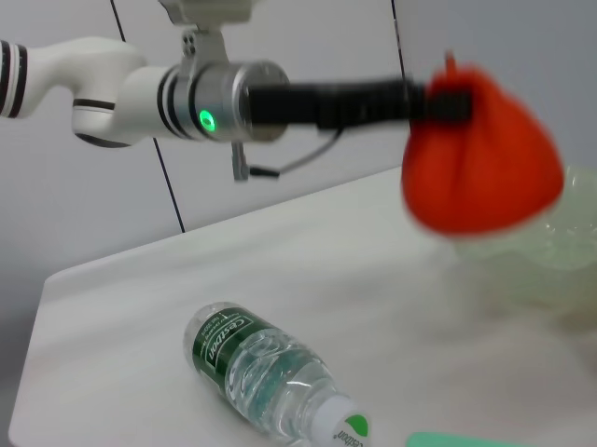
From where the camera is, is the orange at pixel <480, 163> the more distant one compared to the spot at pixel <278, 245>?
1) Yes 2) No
2)
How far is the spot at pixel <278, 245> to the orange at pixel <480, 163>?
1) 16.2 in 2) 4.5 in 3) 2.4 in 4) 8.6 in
1)
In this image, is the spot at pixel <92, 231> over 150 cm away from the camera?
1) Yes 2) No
2)
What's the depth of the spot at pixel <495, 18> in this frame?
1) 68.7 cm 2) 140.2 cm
1)
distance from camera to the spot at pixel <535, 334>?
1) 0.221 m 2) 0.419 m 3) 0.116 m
2)
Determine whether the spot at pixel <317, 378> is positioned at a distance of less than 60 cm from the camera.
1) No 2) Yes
2)
